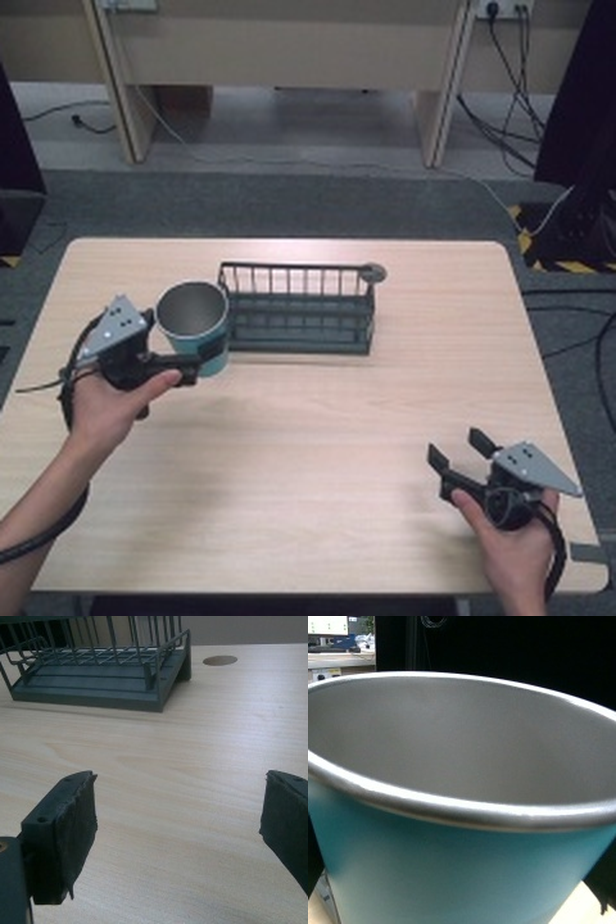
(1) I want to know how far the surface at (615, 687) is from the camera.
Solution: Its depth is about 88.6 centimeters.
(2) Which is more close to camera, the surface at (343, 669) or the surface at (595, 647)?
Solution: That's the surface at (595, 647).
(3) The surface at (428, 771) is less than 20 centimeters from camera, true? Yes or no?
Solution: Yes
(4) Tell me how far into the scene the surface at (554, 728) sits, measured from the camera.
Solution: I'd say 10.0 centimeters.
